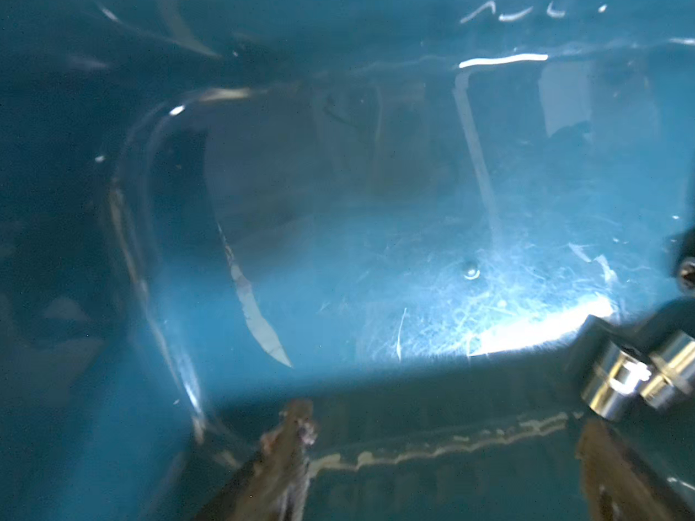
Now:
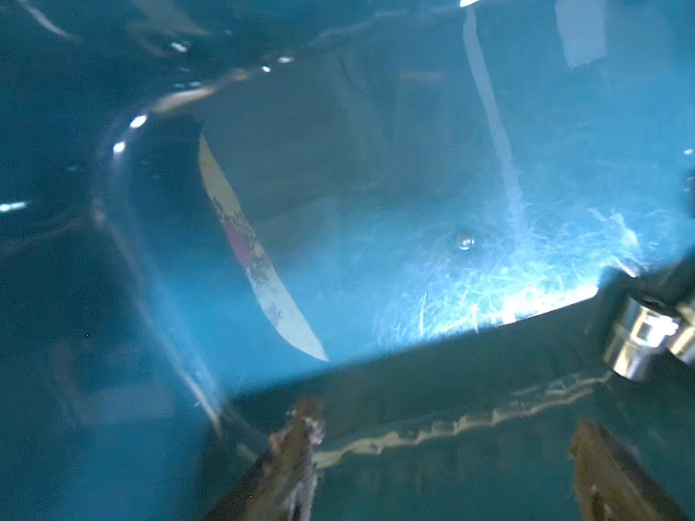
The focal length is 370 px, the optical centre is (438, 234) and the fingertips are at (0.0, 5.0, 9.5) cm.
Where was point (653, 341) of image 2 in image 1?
[629, 384]
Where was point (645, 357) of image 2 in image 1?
[619, 398]
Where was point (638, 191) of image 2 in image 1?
[627, 247]
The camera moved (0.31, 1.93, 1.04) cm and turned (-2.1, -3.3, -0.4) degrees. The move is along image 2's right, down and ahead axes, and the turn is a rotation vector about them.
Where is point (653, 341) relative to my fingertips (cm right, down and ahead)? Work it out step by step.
In image 1: (629, 384)
Lens distortion: small, but non-square pixels can throw off triangulation
Depth by eye ~ 13.3 cm
Right of the camera ~ 7.7 cm
Down from the camera ~ 3.6 cm
From the fingertips = (right, down, depth) - fingertips = (7.7, 3.6, 13.3) - (0.0, 5.0, 9.5) = (7.7, -1.4, 3.8) cm
Is that point where the fingertips would close? no
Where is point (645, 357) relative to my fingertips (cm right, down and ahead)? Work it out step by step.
In image 1: (619, 398)
Lens distortion: small, but non-square pixels can throw off triangulation
Depth by eye ~ 13.7 cm
Right of the camera ~ 7.7 cm
Down from the camera ~ 4.3 cm
From the fingertips = (right, down, depth) - fingertips = (7.7, 4.3, 13.7) - (0.0, 5.0, 9.5) = (7.7, -0.7, 4.2) cm
Is that point where the fingertips would close? no
